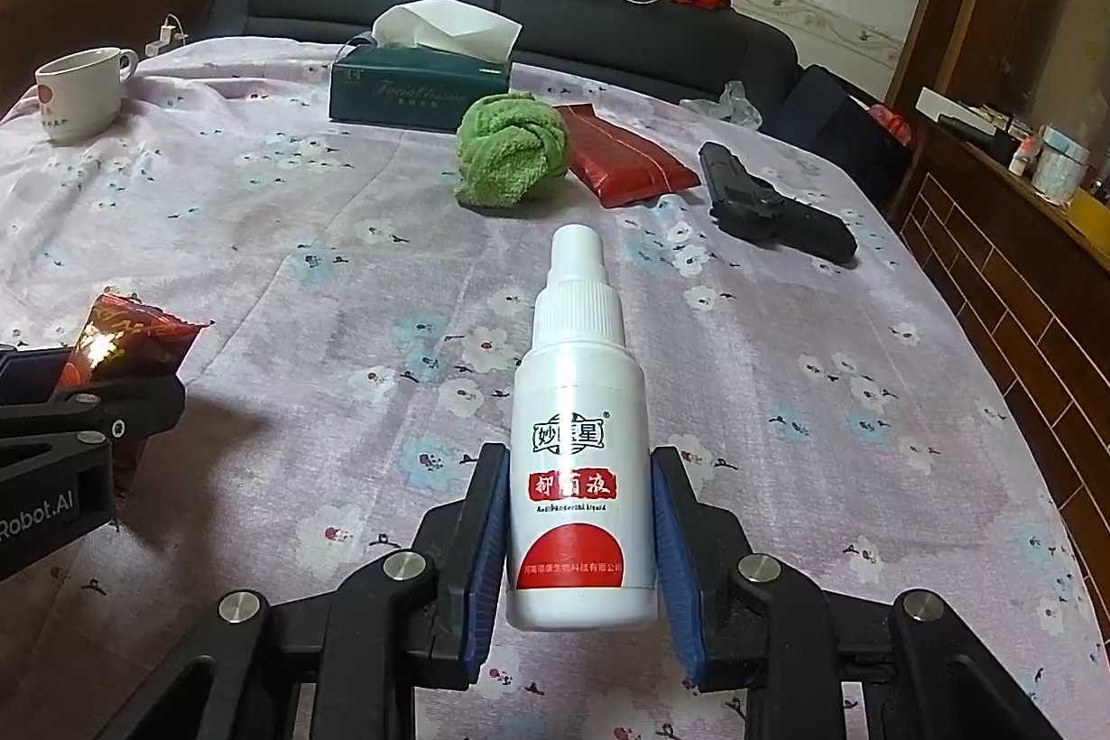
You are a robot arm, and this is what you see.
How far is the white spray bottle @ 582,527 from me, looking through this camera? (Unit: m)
0.095 m.

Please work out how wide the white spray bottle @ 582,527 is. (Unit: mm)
27 mm.

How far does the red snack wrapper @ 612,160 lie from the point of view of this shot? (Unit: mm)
398 mm.

